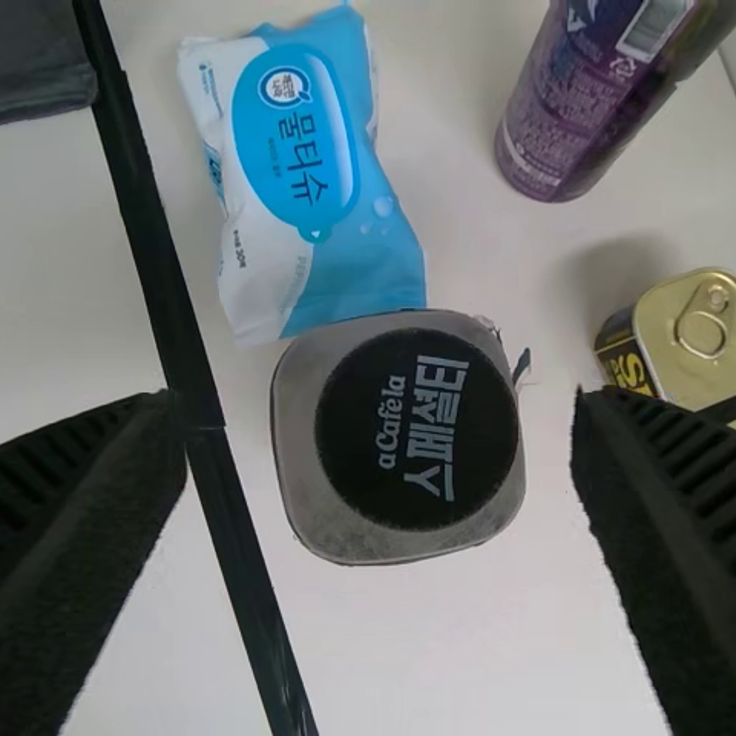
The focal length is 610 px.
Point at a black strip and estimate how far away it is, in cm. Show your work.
Position in the image: (155, 259)
Edge pixels: (165, 376), (207, 364)
Apparent size = √((207 - 165)² + (376 - 364)²) = 44 px
Real size ≈ 1.9 cm
Depth = focal length × real size / apparent size = 610 × 1.9 / 44 = 26.3 cm
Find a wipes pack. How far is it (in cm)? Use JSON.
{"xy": [319, 249], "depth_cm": 23.6}
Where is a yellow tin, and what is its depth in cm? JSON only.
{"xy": [690, 345], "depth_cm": 25.2}
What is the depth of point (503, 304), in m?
0.295
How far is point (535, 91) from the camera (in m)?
0.239
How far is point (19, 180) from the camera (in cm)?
27.5
